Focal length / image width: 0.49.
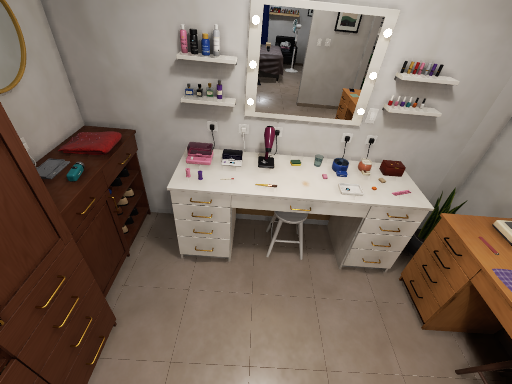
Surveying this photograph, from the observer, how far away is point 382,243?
203.5cm

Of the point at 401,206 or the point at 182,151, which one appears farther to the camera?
the point at 182,151

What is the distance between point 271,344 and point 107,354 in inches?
41.54

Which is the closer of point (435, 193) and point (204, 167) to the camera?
point (204, 167)

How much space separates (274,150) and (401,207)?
1044 millimetres

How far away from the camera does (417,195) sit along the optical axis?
74.34 inches

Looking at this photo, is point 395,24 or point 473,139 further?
point 473,139

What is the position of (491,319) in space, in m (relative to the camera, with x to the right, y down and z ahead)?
(1.649, 0.893, 1.804)

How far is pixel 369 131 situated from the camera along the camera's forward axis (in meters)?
2.051

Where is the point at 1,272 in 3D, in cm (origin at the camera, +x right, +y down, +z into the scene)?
(-86.4, 27.3, 87.5)

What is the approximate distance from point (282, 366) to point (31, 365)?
4.310ft

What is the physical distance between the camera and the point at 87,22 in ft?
5.373

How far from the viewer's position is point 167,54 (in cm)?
174.1

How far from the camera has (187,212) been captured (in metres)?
1.876

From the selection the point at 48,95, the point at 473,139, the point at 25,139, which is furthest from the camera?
the point at 473,139

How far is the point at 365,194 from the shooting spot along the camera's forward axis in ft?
6.056

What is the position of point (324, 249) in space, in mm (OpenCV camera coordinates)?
(652, 547, 2452)

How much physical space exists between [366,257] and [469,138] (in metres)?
1.260

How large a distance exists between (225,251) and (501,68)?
7.773 feet

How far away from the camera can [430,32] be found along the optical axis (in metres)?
1.628

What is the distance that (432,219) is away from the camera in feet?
7.363

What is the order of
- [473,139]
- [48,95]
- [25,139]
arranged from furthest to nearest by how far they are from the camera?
1. [473,139]
2. [48,95]
3. [25,139]

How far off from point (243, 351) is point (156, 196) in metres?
1.576
